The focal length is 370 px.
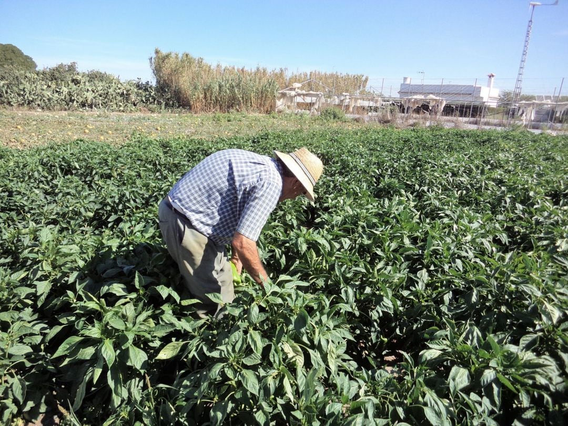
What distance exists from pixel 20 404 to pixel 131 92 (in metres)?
23.9

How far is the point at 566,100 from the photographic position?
102ft

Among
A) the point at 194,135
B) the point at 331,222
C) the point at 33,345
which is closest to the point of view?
the point at 33,345

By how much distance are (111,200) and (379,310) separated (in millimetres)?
3194

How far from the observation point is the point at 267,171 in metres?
2.27

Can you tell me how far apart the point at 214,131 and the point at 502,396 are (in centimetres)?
1366

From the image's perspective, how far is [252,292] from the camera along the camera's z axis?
1.87 m

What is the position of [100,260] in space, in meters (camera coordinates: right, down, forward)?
(-1.23, 0.32, 2.46)

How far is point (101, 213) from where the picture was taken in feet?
13.9

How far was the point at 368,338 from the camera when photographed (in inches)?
99.8

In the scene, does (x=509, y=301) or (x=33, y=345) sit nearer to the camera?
(x=509, y=301)

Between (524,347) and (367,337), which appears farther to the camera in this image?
(367,337)

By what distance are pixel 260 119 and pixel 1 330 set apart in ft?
59.1

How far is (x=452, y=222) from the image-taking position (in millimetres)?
3164

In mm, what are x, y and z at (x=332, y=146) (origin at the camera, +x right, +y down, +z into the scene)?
(961, -1329, 7328)

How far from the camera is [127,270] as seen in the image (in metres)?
2.32

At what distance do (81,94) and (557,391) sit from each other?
23.6m

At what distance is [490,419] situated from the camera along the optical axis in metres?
1.38

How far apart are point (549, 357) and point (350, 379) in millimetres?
1096

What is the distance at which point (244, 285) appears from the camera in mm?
2607

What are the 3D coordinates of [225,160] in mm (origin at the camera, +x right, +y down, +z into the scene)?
(-374, -337, 2338)

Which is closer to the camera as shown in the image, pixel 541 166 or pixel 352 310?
pixel 352 310

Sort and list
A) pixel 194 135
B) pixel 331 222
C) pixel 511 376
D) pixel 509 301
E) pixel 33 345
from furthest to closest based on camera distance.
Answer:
pixel 194 135 → pixel 331 222 → pixel 33 345 → pixel 509 301 → pixel 511 376
